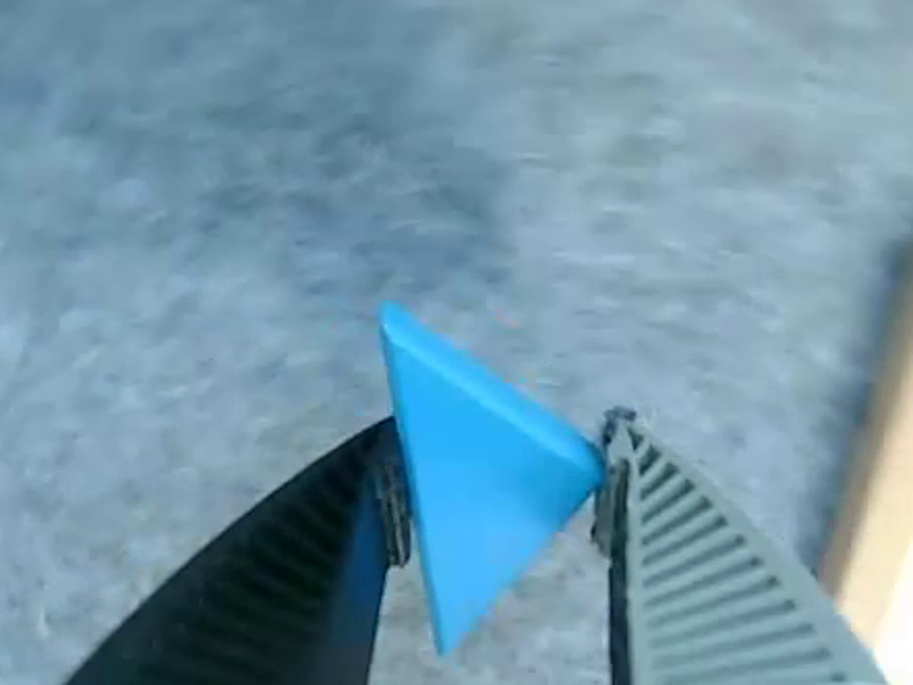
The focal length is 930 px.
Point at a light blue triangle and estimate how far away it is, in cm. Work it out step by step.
Position in the image: (477, 472)
Edge pixels: (409, 479), (590, 445)
Apparent span = sqrt((590 - 409)^2 + (479 - 445)^2) = 184 px
True span ≈ 2.4 cm
Depth = focal length * true span / apparent span = 930 * 2.4 / 184 = 12.1 cm
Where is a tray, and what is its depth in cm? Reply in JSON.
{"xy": [901, 437], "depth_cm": 14.9}
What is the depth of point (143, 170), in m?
0.14
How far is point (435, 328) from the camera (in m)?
0.15
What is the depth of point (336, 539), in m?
0.10
